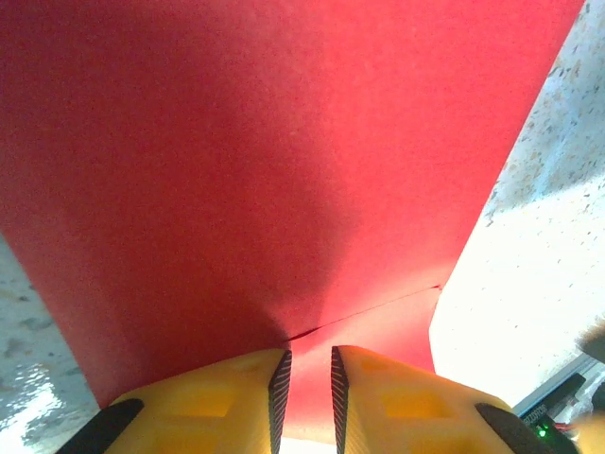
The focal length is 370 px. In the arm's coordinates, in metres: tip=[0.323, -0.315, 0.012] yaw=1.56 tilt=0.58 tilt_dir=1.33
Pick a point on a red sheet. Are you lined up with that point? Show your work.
Red sheet: pixel (236, 175)
Spot straight below the gripper: (302, 354)
Offset right in the picture: about -0.012 m
Offset up in the picture: about 0.055 m
Picture right, in the arm's axes = (cos(yaw), sin(yaw)) = (cos(1.56), sin(1.56)) = (0.011, 1.000)
Picture up, in the arm's axes = (-sin(yaw), cos(yaw)) = (-1.000, 0.011)
Move = offset right * picture right + offset up * picture up = -0.012 * (0.011, 1.000) + 0.055 * (-1.000, 0.011) = (-0.055, -0.011) m
Goal = tip + move = (0.323, -0.315) + (-0.055, -0.011) = (0.268, -0.326) m
Length of the move = sqrt((-0.055)^2 + (-0.011)^2) = 0.056 m
Lined up (within 0.02 m)? 0.056 >= 0.02, so no
